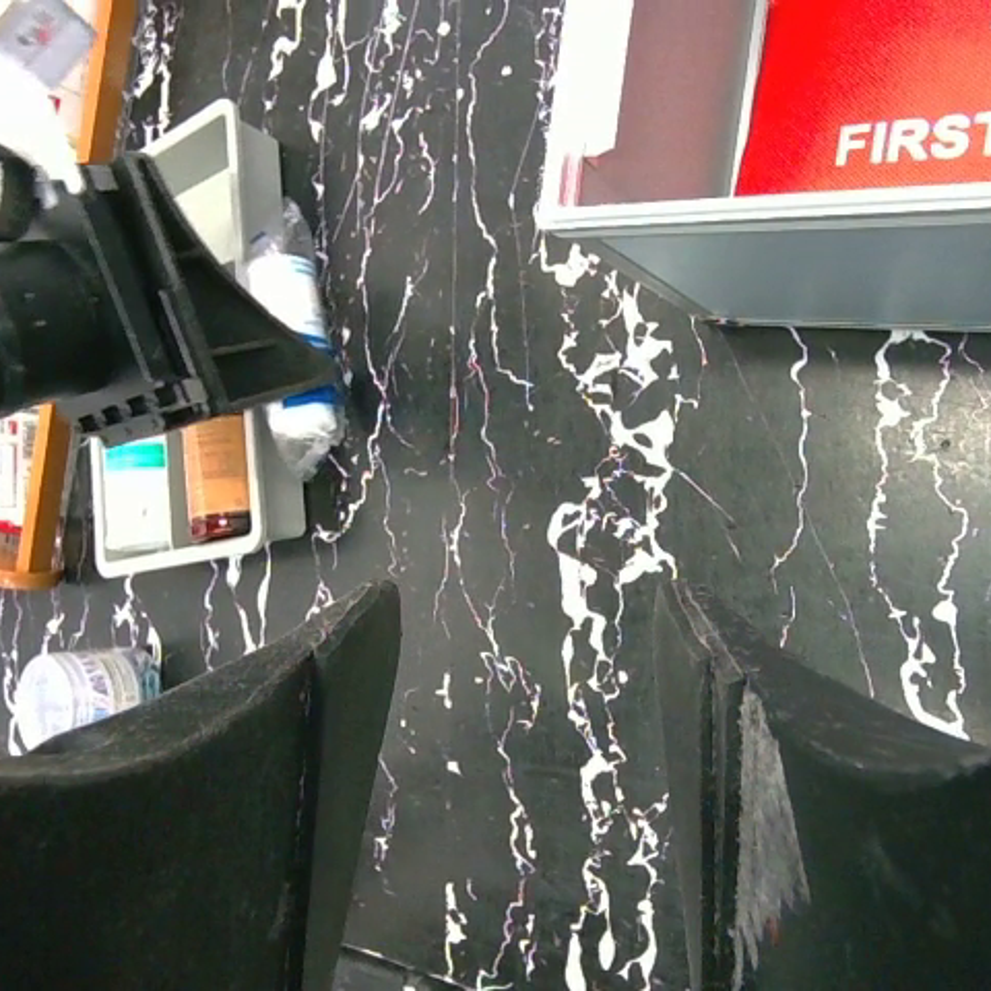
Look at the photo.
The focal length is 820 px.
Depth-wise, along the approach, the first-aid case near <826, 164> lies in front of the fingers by 0.162 meters.
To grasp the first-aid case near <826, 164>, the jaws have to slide right.
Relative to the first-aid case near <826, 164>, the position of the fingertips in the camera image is lower.
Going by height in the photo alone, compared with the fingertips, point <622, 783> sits lower.
